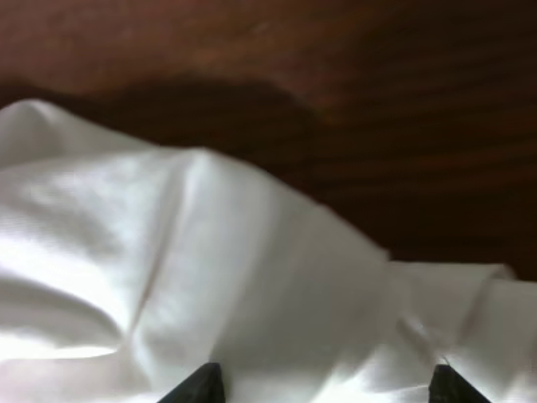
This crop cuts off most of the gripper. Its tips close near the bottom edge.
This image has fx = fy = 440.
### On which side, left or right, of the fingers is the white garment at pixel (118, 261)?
Left.

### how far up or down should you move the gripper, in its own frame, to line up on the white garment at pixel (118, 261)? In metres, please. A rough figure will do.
Up: 0.02 m.

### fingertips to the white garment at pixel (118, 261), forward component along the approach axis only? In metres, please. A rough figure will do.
Roughly 0.02 m.

